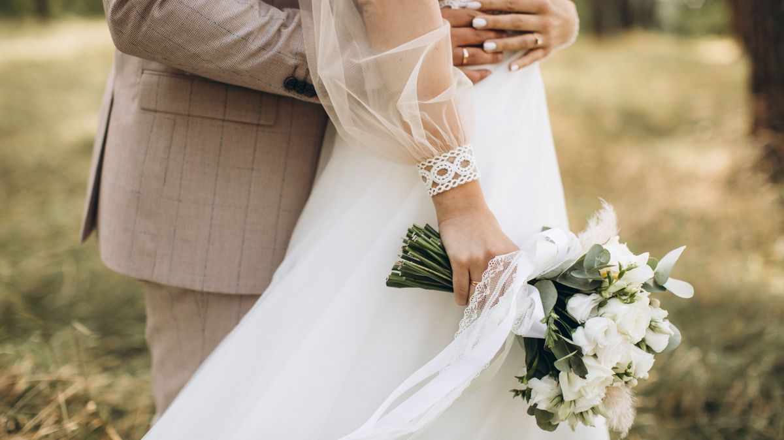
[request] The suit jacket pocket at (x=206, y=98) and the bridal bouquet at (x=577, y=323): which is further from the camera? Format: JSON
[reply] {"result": "suit jacket pocket"}
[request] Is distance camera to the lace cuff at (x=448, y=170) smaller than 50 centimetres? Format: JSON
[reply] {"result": false}
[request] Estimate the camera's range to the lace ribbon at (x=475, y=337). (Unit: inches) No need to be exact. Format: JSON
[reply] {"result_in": 35}
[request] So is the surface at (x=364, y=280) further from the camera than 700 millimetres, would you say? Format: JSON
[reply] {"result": true}
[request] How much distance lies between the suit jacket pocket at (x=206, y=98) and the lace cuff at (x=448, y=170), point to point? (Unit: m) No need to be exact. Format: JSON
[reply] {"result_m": 0.35}
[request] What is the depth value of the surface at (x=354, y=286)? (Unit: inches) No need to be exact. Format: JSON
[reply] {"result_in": 38}
